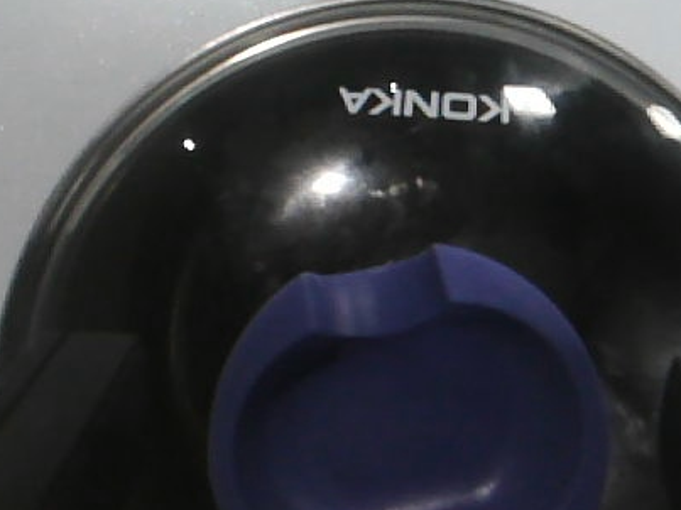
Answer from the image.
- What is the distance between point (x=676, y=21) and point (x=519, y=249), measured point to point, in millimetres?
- Best guess: 138mm.
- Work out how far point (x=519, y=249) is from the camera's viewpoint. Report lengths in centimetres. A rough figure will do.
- 16cm.
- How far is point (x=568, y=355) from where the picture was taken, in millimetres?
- The camera is 125mm from point (x=568, y=355).
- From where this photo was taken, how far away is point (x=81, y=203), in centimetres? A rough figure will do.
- It's 18cm away.
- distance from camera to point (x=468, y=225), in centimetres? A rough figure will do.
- Looks like 16cm.
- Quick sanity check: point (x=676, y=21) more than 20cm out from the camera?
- yes
